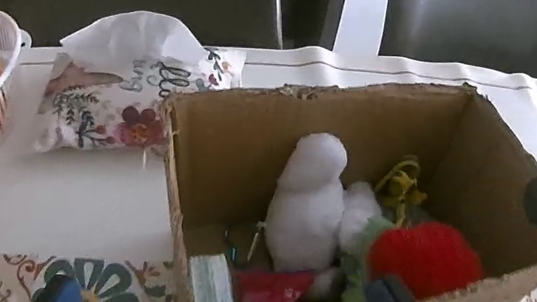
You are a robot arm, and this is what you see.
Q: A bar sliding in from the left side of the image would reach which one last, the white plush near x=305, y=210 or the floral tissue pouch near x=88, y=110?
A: the white plush
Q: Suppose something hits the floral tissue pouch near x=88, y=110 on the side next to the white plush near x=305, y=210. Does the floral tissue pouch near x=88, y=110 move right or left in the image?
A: left
